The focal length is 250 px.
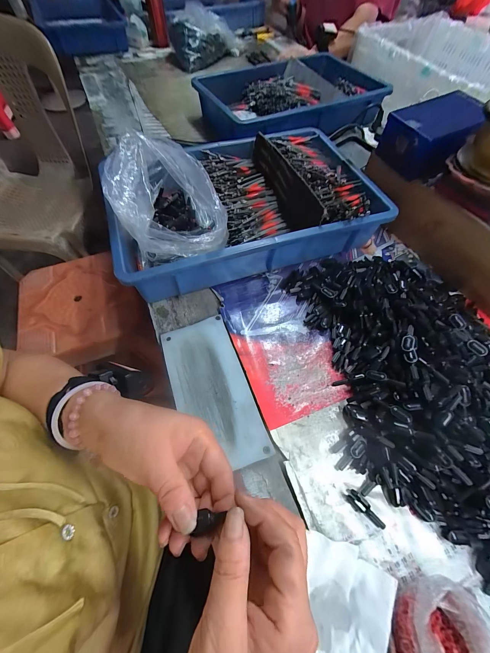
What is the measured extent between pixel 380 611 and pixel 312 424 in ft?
0.533

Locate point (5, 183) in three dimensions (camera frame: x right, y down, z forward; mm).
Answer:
(-941, -563, 992)

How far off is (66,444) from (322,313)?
1.148 ft

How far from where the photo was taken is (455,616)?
222 mm

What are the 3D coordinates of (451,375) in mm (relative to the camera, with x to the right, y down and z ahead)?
(245, 59, 300)

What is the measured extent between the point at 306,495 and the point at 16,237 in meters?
1.099

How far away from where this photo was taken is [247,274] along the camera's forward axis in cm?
42.2

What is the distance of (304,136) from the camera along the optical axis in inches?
20.52

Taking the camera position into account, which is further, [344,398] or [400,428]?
[344,398]

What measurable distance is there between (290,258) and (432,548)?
0.393 metres

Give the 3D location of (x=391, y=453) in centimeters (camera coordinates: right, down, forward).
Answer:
(16.6, 14.5, 28.6)

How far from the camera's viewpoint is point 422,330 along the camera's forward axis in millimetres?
325

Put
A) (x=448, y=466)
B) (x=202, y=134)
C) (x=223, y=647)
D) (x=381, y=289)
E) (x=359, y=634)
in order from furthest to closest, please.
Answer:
(x=202, y=134) > (x=381, y=289) > (x=448, y=466) > (x=359, y=634) > (x=223, y=647)

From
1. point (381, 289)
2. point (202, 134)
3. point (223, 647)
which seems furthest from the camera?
point (202, 134)

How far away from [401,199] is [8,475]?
61.6 centimetres

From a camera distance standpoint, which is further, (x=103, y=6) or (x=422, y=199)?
(x=103, y=6)

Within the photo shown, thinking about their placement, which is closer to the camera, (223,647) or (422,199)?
(223,647)

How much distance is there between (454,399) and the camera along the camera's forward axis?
0.281 meters

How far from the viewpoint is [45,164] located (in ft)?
3.290

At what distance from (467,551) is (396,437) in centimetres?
12.3

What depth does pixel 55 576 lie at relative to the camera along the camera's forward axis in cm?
20.1

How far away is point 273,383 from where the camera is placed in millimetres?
337

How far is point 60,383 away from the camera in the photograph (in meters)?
0.270
